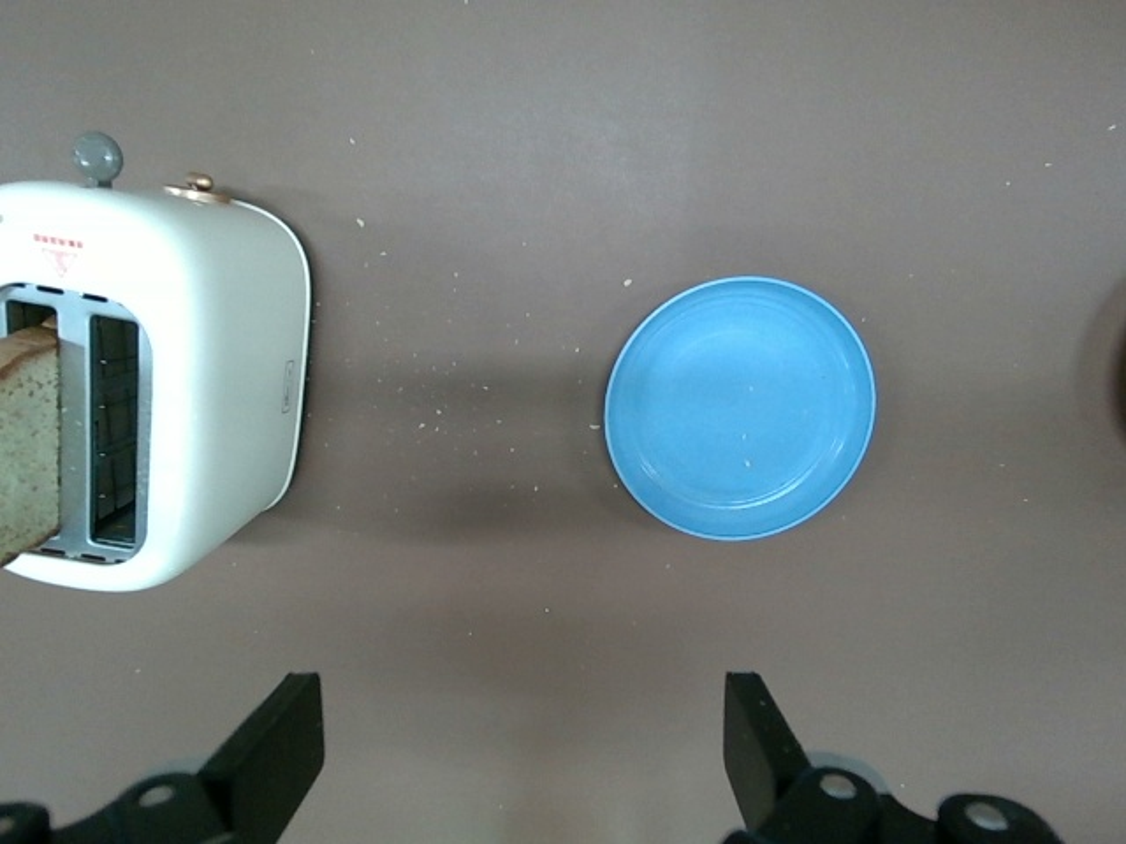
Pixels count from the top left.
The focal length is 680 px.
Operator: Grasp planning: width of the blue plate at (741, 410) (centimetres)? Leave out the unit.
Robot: 20
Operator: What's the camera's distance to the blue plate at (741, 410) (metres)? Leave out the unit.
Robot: 0.52
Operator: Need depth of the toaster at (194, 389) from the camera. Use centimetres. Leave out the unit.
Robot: 36
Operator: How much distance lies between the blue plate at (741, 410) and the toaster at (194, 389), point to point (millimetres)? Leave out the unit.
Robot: 365
